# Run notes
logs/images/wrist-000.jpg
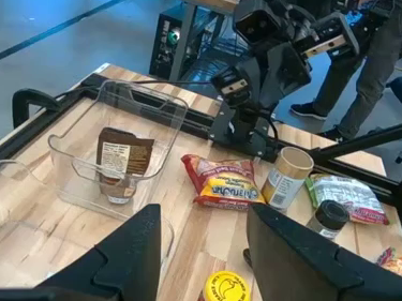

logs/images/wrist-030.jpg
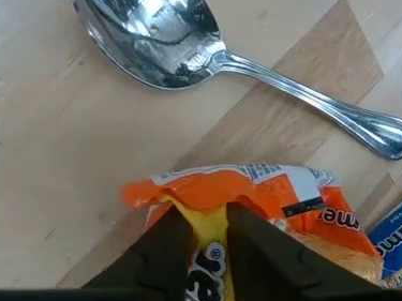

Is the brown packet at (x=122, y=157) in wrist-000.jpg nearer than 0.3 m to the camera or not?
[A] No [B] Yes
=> A
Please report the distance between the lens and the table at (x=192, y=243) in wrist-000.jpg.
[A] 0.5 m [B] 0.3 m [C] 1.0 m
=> A
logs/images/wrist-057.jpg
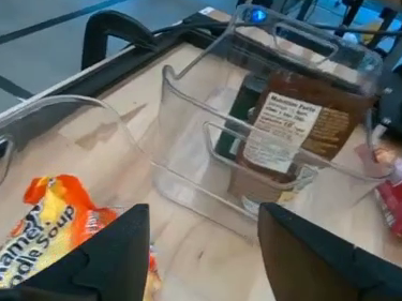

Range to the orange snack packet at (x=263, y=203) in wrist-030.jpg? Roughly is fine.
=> 0.1 m
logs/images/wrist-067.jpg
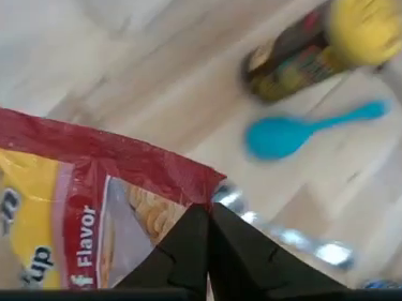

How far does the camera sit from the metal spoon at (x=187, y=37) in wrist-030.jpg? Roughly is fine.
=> 0.1 m
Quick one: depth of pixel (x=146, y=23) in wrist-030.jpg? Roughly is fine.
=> 0.1 m
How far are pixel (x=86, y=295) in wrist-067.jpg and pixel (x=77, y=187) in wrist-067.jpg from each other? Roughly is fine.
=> 0.1 m
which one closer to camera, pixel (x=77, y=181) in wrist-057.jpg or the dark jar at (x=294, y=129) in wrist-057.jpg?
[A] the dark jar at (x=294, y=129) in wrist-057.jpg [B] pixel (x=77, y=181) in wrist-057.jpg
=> B
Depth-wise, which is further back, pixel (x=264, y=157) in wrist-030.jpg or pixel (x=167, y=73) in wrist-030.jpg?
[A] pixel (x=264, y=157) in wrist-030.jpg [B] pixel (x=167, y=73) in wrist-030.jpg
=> A
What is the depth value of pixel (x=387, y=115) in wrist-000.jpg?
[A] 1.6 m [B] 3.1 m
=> B
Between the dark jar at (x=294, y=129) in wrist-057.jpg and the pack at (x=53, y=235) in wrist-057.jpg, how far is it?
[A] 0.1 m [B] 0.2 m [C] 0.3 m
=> B
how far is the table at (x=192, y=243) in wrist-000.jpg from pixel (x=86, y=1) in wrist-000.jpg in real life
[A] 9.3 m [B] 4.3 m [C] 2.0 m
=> B
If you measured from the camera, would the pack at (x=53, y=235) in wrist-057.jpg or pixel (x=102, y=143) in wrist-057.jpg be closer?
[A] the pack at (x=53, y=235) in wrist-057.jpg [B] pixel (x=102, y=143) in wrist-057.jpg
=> A
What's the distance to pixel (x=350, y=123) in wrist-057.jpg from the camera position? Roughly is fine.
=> 0.3 m
